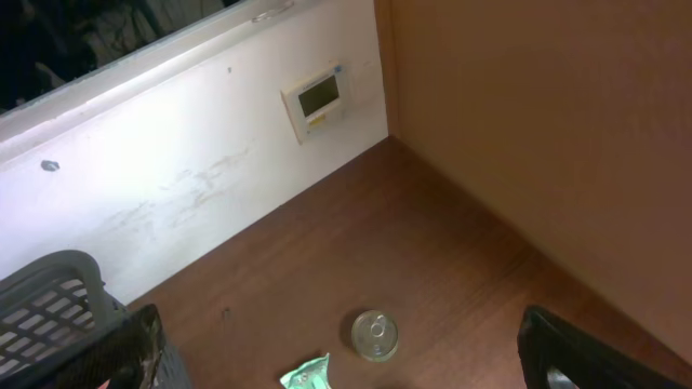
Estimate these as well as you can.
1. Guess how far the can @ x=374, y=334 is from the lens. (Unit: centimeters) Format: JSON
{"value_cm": 56.2}
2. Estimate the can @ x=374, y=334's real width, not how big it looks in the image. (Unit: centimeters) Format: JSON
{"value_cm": 7.3}
